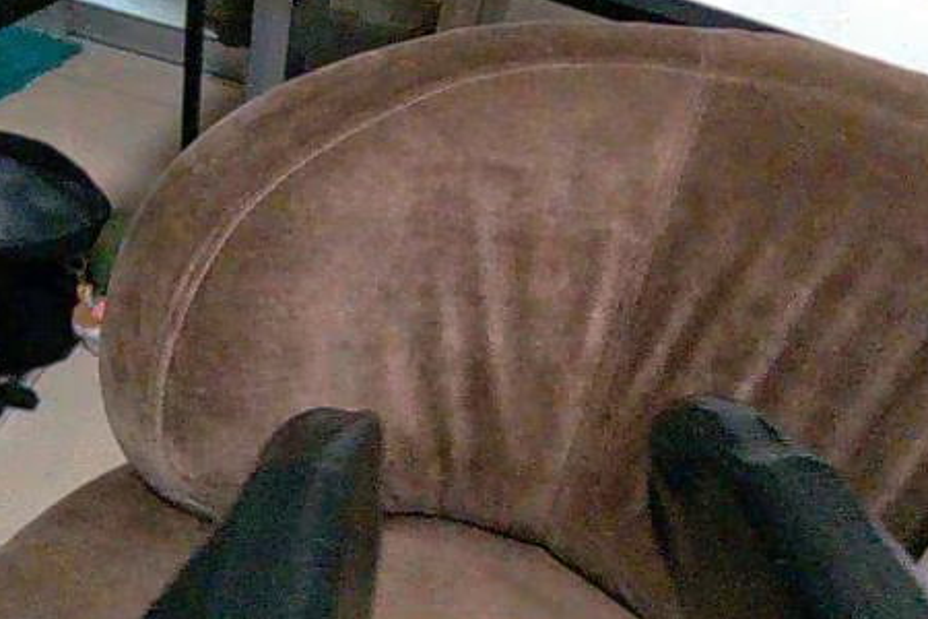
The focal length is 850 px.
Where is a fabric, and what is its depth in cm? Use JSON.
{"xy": [502, 238], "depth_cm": 52.1}
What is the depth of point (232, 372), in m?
0.502
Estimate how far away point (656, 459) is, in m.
0.099
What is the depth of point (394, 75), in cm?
51.9
